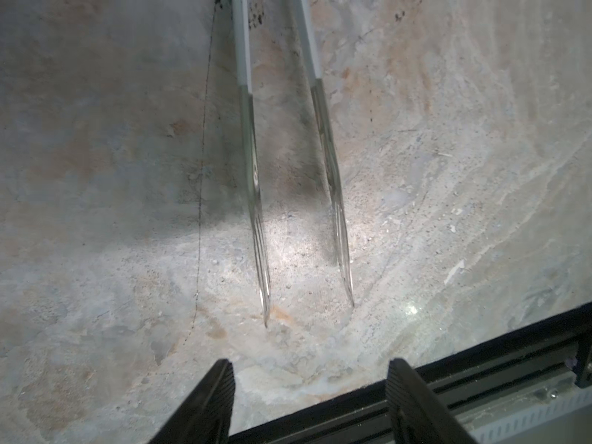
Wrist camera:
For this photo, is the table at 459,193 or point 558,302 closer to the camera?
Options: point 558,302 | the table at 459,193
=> the table at 459,193
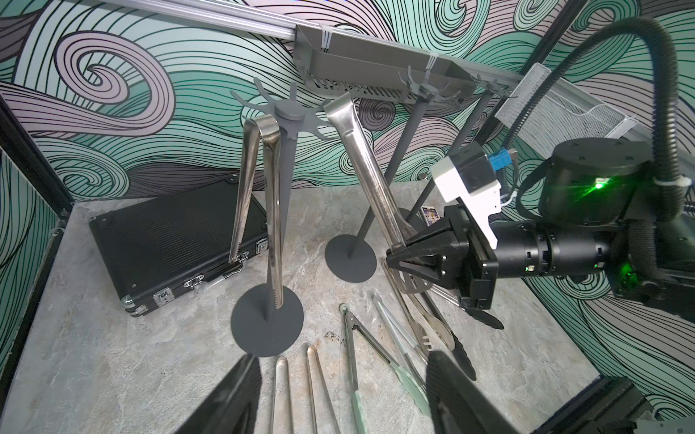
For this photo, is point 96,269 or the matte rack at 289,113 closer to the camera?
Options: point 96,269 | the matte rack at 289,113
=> the matte rack at 289,113
